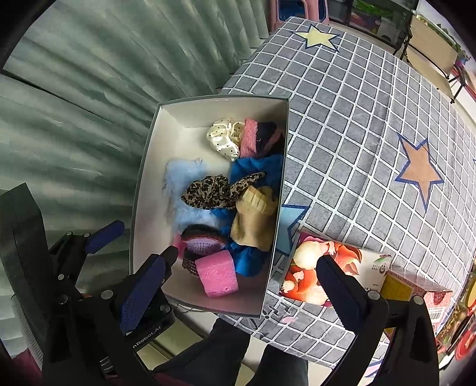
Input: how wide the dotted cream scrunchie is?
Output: approximately 0.050 metres
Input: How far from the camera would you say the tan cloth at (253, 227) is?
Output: approximately 0.223 metres
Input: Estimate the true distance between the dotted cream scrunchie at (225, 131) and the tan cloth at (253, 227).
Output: approximately 0.141 metres
